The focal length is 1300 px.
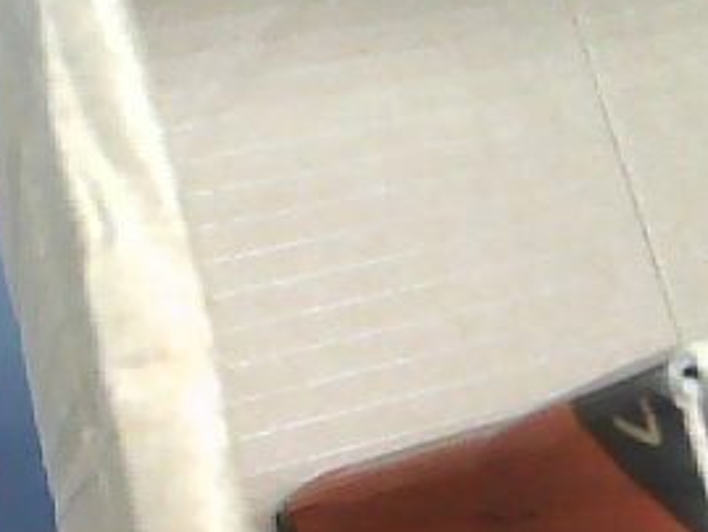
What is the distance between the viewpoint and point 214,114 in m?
0.305

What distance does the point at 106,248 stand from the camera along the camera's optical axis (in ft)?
0.347

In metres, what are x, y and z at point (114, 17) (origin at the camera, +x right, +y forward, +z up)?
(-0.020, 0.110, 0.021)

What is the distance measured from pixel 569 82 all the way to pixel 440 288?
0.066 metres

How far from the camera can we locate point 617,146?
33.6cm

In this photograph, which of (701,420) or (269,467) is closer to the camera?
(701,420)

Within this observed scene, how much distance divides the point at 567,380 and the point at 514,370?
13mm

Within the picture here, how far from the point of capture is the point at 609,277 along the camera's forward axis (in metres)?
0.324

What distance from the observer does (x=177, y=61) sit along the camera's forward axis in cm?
30.6

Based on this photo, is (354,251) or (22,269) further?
(354,251)

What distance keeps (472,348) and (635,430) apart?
119 mm

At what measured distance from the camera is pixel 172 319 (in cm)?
10.6

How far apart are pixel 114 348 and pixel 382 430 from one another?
19.6 centimetres

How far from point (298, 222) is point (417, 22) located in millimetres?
62

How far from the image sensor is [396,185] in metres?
0.315

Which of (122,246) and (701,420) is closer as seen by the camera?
(122,246)

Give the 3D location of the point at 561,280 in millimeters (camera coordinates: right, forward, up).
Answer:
(49, 320, -4)

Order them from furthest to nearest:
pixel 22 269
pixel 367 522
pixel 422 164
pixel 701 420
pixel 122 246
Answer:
pixel 422 164 > pixel 367 522 > pixel 701 420 > pixel 22 269 > pixel 122 246

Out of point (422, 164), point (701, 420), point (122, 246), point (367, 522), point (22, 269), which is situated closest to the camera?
point (122, 246)

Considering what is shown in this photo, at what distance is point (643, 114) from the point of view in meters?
0.341

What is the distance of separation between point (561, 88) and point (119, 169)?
24.1 cm

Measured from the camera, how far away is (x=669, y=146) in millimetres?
340

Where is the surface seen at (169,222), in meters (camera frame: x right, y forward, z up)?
(-0.016, 0.109, 0.004)
